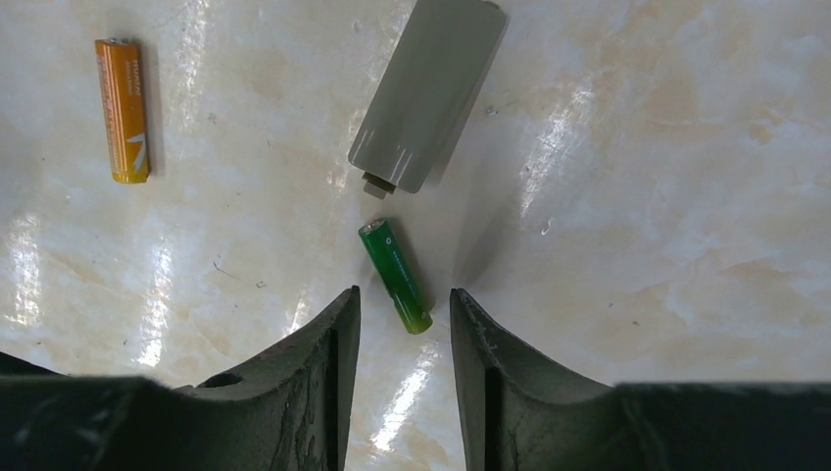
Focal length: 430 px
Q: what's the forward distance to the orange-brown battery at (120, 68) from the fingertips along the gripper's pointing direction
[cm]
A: 3.7 cm more.
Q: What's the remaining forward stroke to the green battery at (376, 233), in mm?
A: 11 mm forward.
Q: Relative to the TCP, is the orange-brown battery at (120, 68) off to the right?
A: no
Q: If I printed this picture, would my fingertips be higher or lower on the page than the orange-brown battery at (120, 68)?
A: The fingertips are lower in the picture.
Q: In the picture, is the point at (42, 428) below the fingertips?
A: Yes.
